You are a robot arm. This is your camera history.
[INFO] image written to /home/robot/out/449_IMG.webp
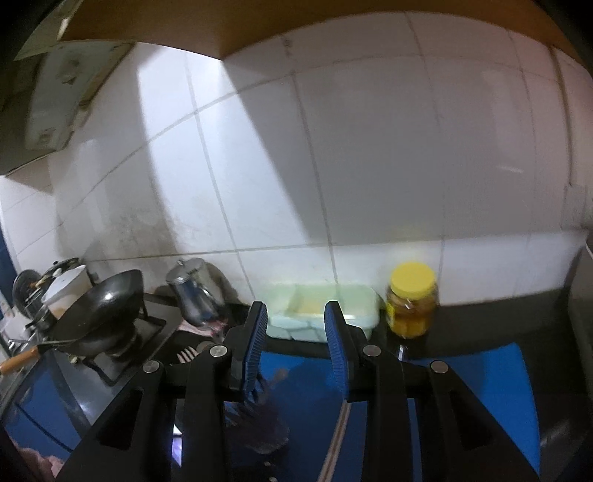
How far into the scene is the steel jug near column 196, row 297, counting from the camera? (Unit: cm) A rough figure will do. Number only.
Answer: 43
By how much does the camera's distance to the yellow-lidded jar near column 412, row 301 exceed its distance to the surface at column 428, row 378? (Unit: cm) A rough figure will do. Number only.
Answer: 25
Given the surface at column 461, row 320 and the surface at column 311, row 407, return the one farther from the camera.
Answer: surface at column 461, row 320
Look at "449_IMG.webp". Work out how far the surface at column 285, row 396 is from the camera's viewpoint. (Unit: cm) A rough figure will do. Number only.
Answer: 30
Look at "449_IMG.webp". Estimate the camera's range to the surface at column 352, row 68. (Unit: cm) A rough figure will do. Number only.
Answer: 25
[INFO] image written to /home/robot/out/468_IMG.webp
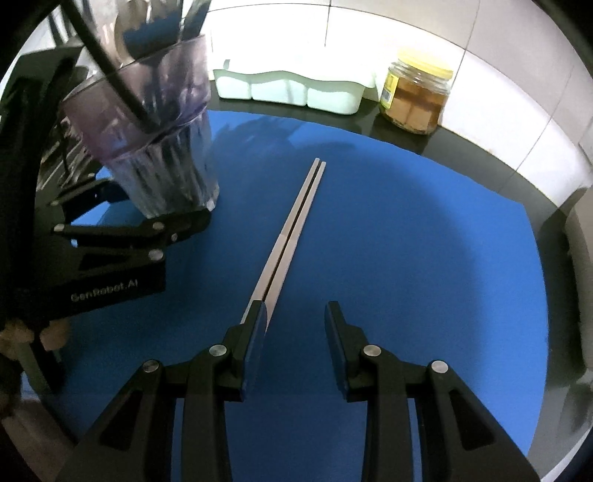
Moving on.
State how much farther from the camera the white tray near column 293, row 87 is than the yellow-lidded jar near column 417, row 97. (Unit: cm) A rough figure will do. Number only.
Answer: 3
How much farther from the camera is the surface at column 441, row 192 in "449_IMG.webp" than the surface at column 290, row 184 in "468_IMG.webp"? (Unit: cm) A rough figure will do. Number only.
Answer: 11
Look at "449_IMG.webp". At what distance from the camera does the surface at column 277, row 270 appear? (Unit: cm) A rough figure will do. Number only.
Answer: 46
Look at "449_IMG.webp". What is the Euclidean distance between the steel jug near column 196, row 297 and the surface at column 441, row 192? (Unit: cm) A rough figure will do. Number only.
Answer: 49
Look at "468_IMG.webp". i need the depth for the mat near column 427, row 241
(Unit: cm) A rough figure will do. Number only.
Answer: 17
